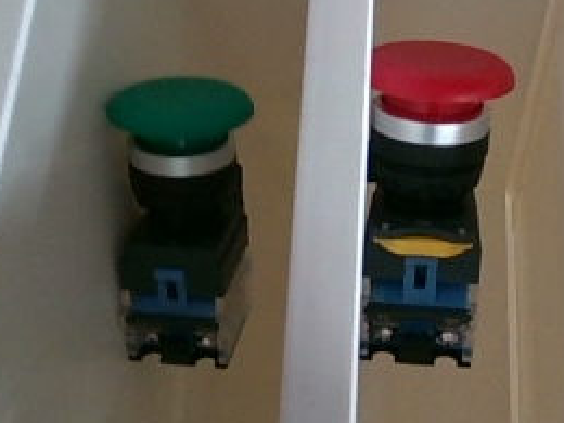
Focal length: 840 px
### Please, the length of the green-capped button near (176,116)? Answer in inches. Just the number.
1.4

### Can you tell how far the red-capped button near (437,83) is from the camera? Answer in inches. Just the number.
8.0

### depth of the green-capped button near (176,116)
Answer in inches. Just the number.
8.6

